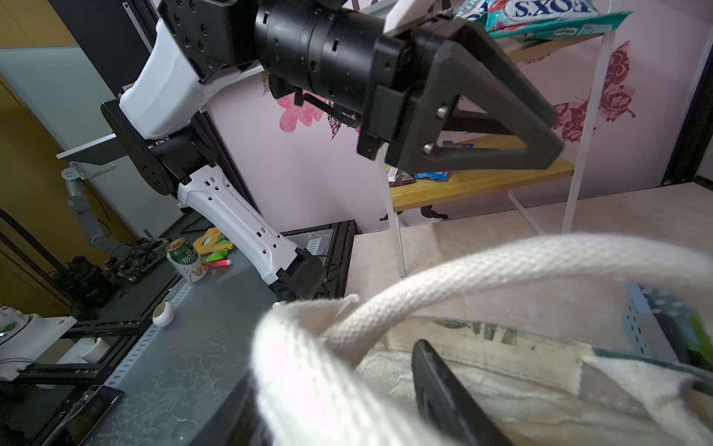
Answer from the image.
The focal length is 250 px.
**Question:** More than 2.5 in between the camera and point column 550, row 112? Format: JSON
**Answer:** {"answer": true}

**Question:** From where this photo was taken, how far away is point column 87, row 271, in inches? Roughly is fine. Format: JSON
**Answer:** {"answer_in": 88}

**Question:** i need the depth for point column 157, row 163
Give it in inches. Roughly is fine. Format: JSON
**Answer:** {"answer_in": 13}

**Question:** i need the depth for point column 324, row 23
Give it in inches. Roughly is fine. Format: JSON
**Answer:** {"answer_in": 7}

